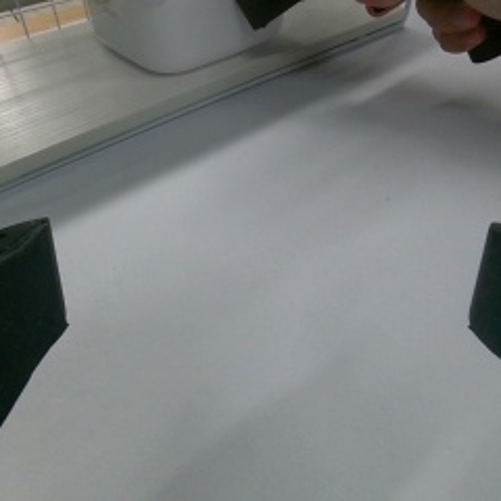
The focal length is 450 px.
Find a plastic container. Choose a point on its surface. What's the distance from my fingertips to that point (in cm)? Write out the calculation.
Where the fingertips would meet: at (276, 258), depth: about 11.2 cm
Plastic container: at (172, 36), depth: about 27.2 cm
Forward = object depth - fingertip depth = 27.2 - 11.2 = 16.0 cm
Right of the fingertips: about -4.8 cm
Down from the fingertips: about -13.1 cm
Distance = sqrt(forward^2 + right^2 + down^2) = sqrt(16.0^2 + (-4.8)^2 + (-13.1)^2) = 21.2 cm
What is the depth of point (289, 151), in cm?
26.0
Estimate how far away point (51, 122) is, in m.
0.257
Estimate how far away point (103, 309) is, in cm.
18.5
